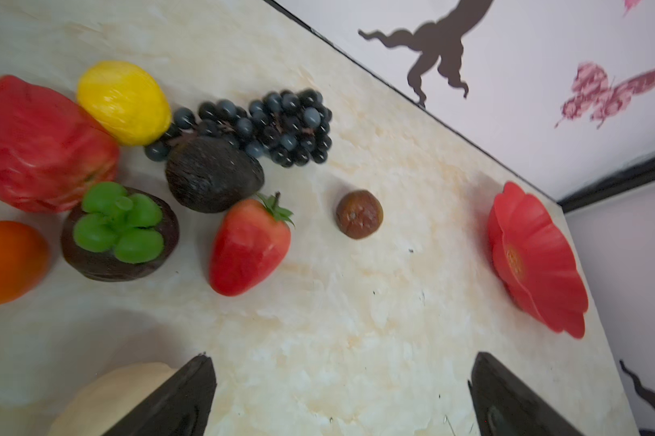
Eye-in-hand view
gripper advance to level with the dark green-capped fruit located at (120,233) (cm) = 7
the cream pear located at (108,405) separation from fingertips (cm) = 12
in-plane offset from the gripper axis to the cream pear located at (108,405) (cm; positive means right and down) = [-11, 5]
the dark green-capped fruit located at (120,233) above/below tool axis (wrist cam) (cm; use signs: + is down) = -1
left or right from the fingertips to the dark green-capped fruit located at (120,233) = left
